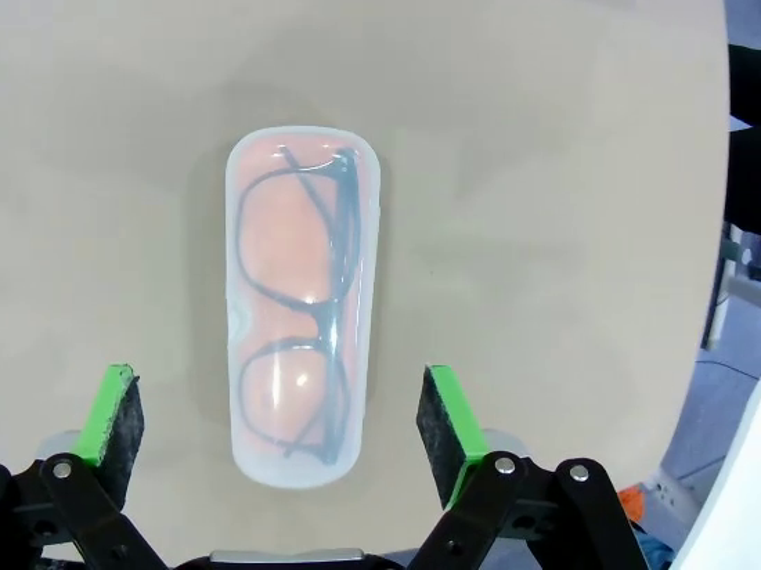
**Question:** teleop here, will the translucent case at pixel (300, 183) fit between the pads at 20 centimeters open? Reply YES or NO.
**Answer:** YES.

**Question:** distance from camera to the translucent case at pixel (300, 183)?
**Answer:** The range from the camera to the translucent case at pixel (300, 183) is 21.2 centimeters.

